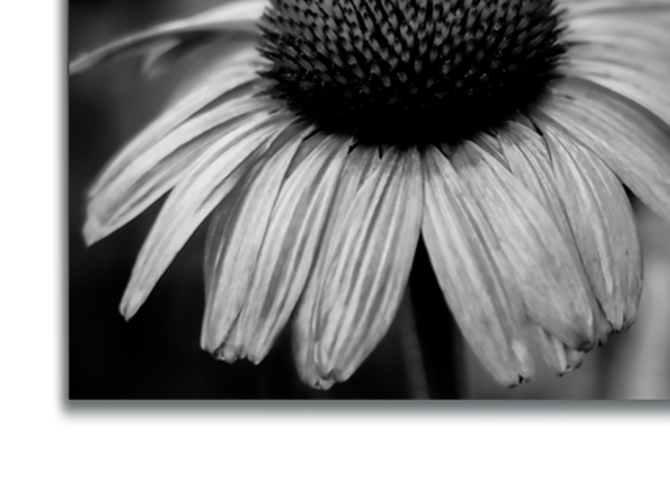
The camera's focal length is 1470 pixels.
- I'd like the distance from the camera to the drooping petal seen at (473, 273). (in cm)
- 16.7 centimeters
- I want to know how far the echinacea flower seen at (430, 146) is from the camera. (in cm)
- 17.6 centimeters
